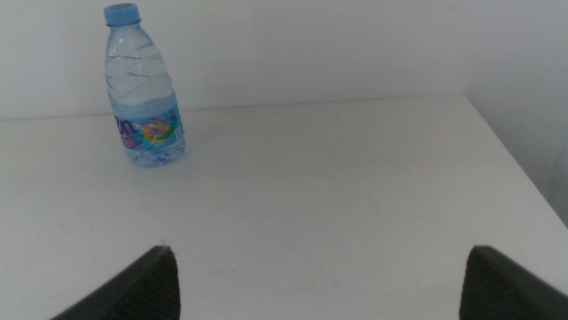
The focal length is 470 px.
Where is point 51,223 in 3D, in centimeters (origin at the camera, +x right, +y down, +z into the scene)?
(-21.7, 5.9, 44.0)

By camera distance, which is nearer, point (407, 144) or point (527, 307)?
point (527, 307)

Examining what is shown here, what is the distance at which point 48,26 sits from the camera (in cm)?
59.2

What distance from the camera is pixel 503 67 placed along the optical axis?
2.046 ft

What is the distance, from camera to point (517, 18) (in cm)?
59.0

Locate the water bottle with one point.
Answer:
[143,88]

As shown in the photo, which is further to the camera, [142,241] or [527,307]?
[142,241]

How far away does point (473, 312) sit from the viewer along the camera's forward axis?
0.111 m

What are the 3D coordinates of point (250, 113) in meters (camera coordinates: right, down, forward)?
(-0.045, -0.063, 0.630)

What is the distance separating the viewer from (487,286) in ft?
0.337

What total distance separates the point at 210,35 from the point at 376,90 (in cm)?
23.3

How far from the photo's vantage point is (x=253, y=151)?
0.536 meters

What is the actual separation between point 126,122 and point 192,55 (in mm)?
163

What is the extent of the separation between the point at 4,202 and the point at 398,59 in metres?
0.488

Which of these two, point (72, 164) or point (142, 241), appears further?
point (72, 164)

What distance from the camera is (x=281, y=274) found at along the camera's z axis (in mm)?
361

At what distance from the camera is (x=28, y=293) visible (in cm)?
36.2

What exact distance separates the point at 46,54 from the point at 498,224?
56.7 centimetres
